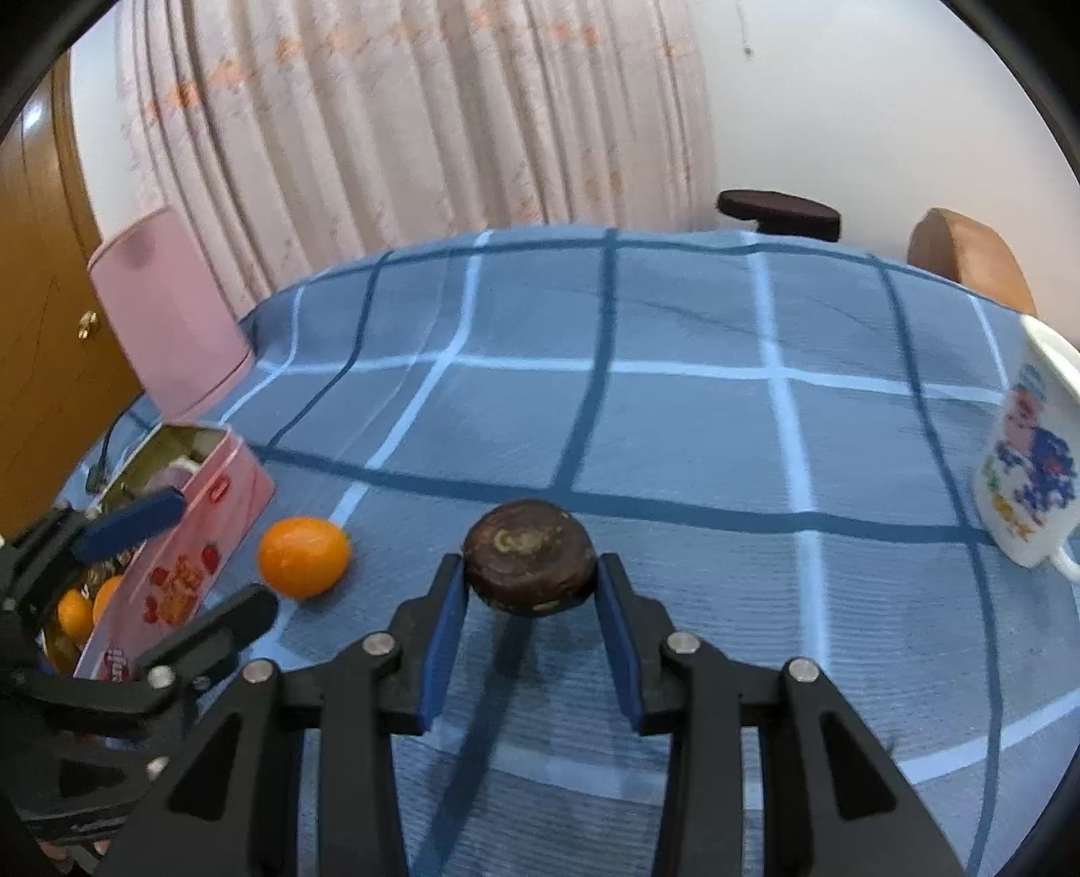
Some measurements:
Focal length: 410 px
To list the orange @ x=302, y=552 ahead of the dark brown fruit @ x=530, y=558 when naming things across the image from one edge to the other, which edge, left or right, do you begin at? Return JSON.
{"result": "left"}

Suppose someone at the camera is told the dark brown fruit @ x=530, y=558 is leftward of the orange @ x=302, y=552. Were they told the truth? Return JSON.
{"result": "no"}

